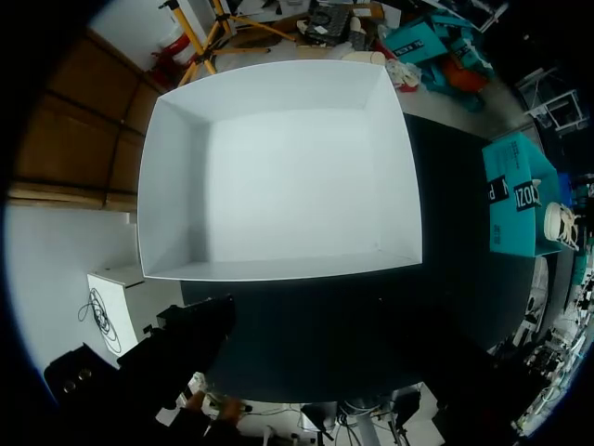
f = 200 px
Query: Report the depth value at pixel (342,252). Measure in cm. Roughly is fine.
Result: 34 cm
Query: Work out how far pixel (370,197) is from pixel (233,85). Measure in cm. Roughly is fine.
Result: 31 cm
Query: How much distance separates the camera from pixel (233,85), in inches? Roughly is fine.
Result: 9 in
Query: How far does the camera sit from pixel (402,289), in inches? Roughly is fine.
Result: 14 in
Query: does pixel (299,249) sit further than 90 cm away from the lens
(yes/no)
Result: no
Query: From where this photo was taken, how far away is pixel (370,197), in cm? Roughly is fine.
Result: 34 cm
